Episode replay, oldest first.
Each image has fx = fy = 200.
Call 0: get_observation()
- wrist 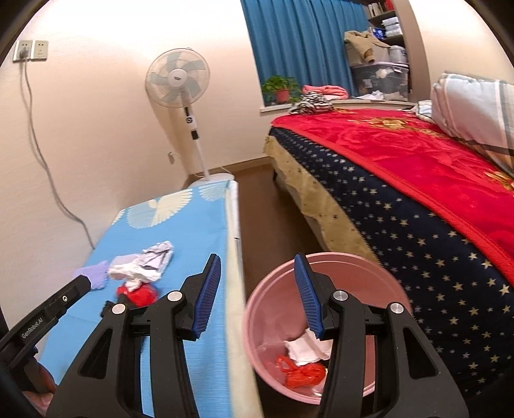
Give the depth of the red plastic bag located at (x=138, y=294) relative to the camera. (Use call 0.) roughly 26.4cm
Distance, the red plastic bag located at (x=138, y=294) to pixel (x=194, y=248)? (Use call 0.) roughly 15.4cm
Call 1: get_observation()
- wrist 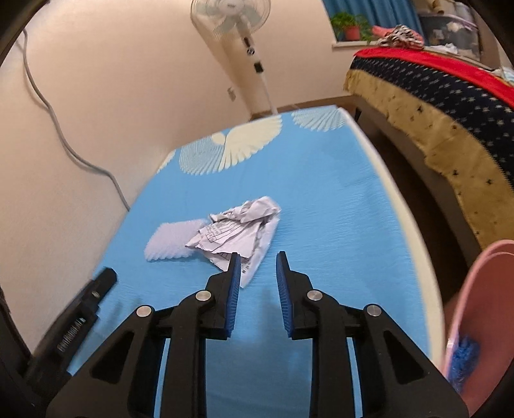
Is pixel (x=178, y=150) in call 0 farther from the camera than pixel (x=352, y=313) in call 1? yes
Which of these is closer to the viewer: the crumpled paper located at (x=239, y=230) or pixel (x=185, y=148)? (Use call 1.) the crumpled paper located at (x=239, y=230)
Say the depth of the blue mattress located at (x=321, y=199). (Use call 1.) roughly 21.0cm
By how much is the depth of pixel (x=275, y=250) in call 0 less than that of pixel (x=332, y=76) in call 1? 23.7cm
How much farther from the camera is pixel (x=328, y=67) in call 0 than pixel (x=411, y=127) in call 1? 139.3cm
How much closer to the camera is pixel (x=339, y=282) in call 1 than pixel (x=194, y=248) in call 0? 24.8cm
